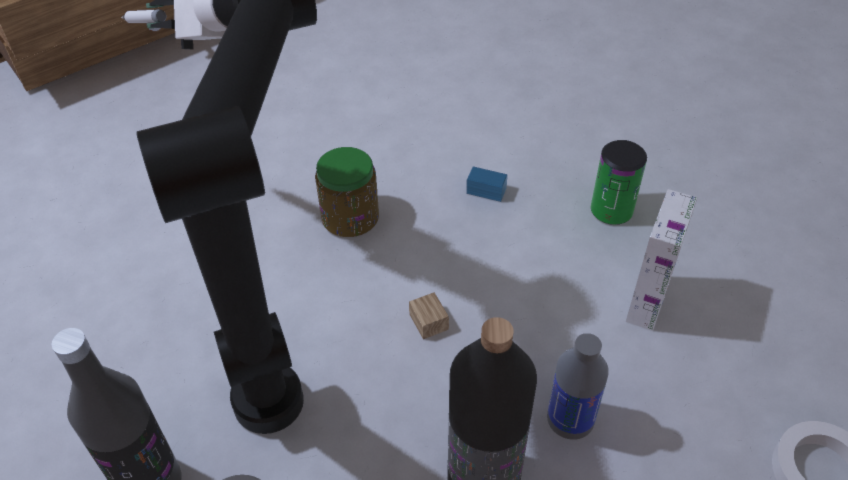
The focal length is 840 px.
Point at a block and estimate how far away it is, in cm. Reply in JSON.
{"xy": [486, 184], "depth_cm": 130.5}
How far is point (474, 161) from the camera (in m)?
1.39
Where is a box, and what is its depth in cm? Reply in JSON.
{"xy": [660, 258], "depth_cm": 105.3}
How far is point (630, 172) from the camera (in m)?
1.20
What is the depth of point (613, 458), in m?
1.03
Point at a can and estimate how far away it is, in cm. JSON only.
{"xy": [618, 181], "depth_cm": 121.6}
